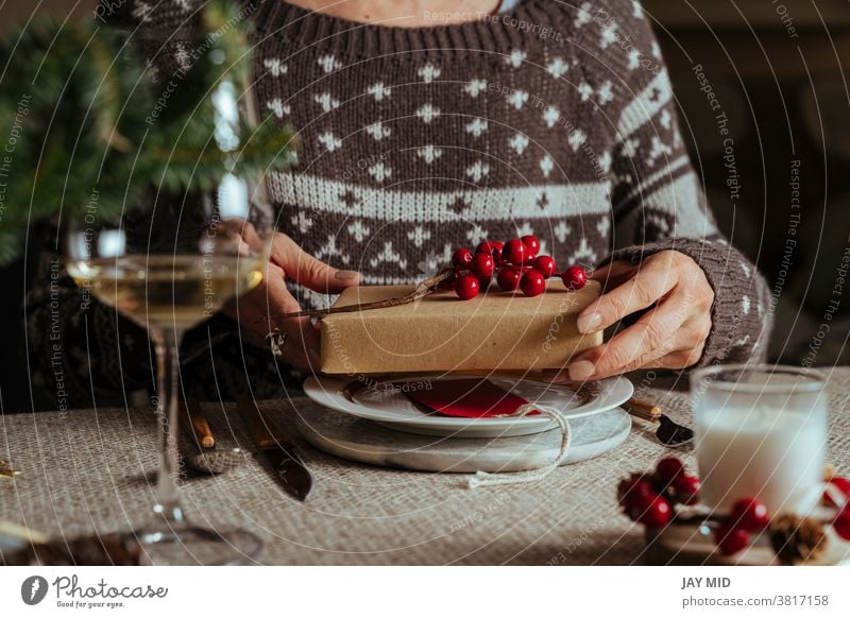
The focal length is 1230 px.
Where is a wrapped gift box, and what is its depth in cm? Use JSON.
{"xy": [455, 331], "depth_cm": 73.0}
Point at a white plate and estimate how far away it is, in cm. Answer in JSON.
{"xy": [463, 427], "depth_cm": 69.9}
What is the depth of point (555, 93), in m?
1.157
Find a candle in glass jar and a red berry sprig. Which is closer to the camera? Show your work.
Candle in glass jar: pixel (760, 457), depth ≈ 63.0 cm
Red berry sprig: pixel (509, 268), depth ≈ 80.3 cm
Depths: 63.0 < 80.3
Closer to the camera: candle in glass jar
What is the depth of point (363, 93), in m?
1.122
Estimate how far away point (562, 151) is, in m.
1.174
